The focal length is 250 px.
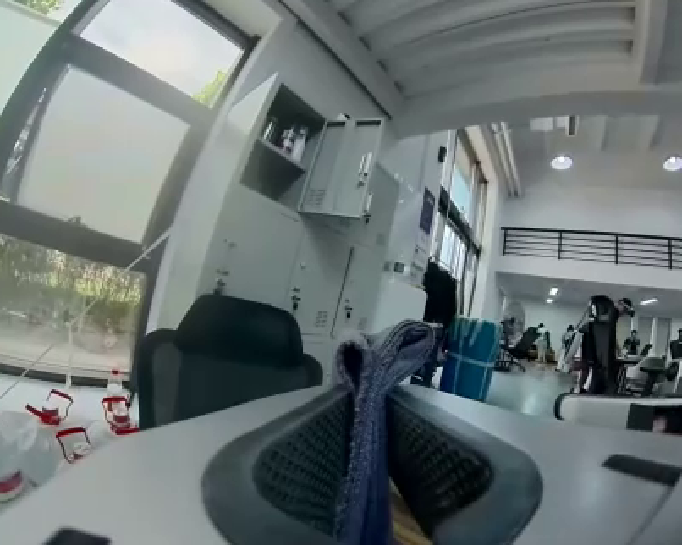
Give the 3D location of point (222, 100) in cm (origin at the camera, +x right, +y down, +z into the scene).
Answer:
(-72.5, -101.1, 129.6)

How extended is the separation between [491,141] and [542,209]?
257.6 cm

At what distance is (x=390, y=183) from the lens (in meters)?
1.380

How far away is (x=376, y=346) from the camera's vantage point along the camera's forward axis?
0.319 ft

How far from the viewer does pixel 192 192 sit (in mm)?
1087

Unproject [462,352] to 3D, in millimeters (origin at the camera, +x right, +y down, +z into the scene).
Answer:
(1243, 845, 2429)

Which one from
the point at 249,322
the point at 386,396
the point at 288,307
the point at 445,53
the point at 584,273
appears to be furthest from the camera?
the point at 584,273

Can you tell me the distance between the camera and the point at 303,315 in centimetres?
103.4

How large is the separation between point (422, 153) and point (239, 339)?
269.3 cm

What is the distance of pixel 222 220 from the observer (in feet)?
2.468

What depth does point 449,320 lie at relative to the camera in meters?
2.768

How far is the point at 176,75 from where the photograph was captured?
111.6 cm

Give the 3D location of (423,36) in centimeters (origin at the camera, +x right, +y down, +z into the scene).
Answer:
(55.3, -166.7, 134.7)

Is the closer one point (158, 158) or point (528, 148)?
point (158, 158)

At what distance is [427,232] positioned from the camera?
2833 mm

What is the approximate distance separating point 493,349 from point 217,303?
2.673m

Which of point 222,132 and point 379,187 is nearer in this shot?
point 222,132

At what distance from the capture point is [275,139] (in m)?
0.994

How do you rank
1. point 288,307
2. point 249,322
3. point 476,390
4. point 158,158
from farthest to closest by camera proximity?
point 476,390 → point 158,158 → point 288,307 → point 249,322

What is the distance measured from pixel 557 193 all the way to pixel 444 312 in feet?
19.236

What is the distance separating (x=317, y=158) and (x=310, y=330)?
71.2 cm

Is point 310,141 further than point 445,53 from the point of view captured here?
No

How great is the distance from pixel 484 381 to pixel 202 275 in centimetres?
281.1
